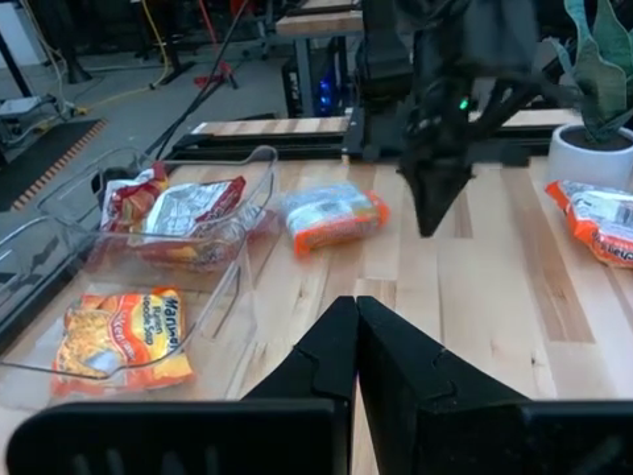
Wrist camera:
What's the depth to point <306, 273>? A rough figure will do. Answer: I'd say 20 inches.
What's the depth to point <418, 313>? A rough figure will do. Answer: I'd say 17 inches.
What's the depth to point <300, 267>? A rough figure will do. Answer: I'd say 20 inches.
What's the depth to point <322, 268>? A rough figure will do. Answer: I'd say 20 inches.
